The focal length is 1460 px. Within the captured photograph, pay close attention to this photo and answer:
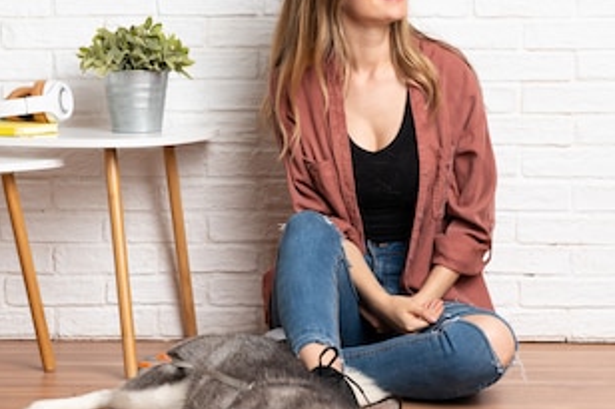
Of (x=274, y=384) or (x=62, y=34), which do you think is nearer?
(x=274, y=384)

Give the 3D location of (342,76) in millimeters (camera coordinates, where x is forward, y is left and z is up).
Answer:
(3330, -79, 290)

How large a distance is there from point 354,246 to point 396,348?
29 centimetres

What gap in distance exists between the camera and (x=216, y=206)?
3.70 metres

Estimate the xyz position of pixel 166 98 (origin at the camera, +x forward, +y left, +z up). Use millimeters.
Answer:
(3656, 352, 265)

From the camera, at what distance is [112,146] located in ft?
10.5

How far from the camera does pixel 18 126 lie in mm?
3243

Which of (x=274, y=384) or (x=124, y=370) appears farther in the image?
(x=124, y=370)

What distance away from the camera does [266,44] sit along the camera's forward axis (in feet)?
12.0

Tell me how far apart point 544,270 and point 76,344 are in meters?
1.19

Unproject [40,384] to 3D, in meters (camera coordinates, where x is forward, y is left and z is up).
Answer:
(3.19, 0.58, -0.39)

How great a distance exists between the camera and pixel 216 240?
370cm

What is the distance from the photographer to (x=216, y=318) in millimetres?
3711

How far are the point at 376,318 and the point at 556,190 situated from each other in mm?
733

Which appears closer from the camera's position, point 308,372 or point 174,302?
point 308,372

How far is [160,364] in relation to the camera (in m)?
2.75

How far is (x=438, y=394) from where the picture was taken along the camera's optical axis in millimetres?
3044

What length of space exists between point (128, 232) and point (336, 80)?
0.73m

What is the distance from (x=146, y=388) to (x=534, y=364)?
1.12 m

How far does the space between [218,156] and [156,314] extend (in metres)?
0.43

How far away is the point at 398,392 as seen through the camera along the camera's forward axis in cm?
303
